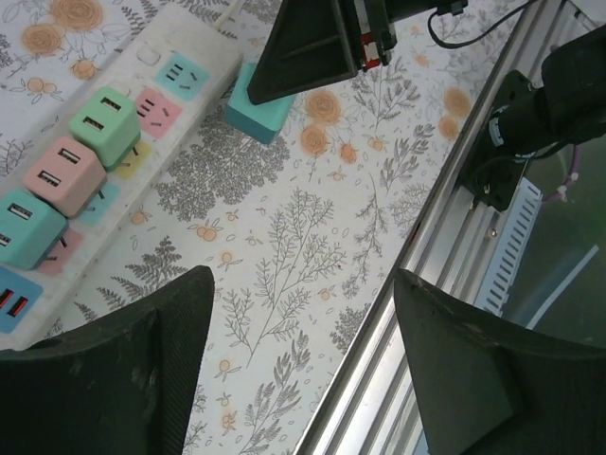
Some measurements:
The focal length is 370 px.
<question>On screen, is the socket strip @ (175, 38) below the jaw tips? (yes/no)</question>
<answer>no</answer>
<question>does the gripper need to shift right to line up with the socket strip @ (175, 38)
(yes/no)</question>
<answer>no</answer>
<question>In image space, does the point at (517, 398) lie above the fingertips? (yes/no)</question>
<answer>no</answer>
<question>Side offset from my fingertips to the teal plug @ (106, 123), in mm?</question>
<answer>left: 127 mm</answer>
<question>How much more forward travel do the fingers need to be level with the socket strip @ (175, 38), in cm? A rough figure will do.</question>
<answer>24 cm</answer>
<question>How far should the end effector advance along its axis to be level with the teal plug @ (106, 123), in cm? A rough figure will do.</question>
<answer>12 cm</answer>
